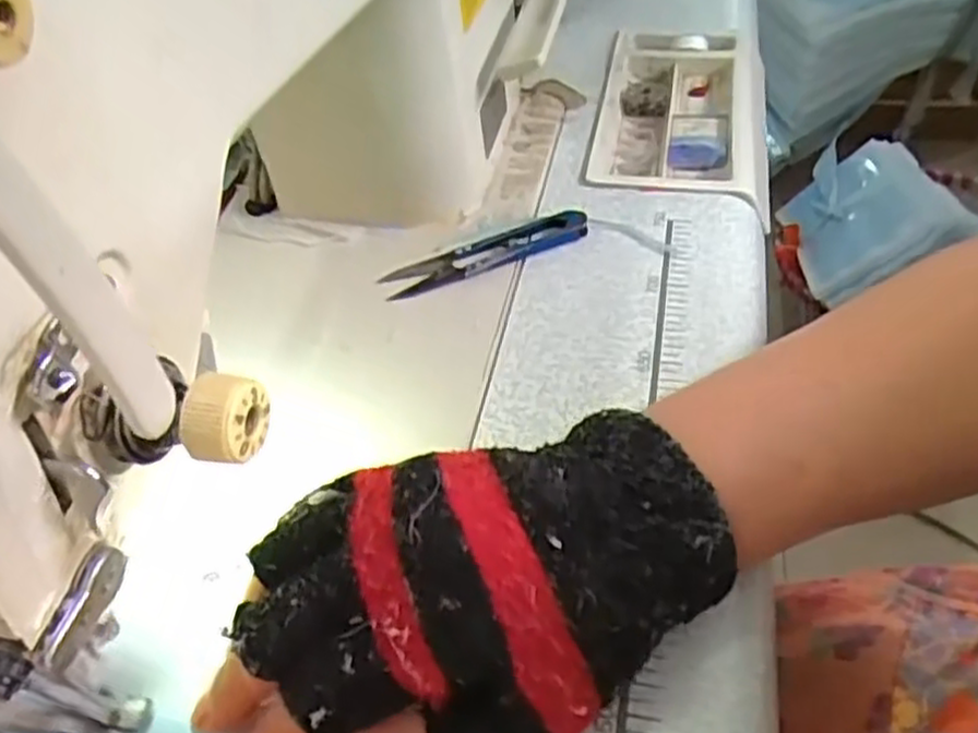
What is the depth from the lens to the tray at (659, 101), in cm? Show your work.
Edges: (659, 34), (659, 189)
Actual span parallel to the image plane ≈ 9.3 cm
Span in pixels = 189 − 34 = 155 px
Focal length ≈ 800 px
Depth = focal length × actual span / span in pixels = 800 × 9.3 / 155 = 48.0 cm
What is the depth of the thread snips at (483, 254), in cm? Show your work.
Edges: (380, 282), (583, 212)
Actual span parallel to the image plane ≈ 10.6 cm
Span in pixels = √((583 − 380)² + (282 − 212)²) = 215 px
Depth = focal length × actual span / span in pixels = 800 × 10.6 / 215 = 39.4 cm
